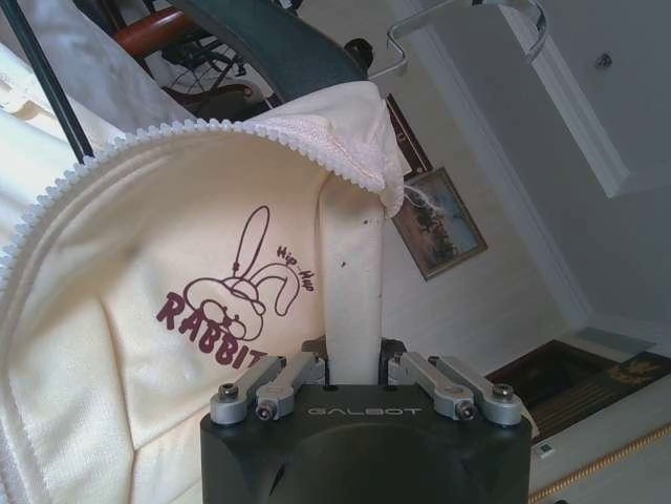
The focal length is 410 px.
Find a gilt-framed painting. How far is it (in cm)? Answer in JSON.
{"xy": [438, 231], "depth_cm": 356.3}
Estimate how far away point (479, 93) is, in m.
3.39
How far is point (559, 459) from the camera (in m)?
2.12
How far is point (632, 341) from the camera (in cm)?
282.6
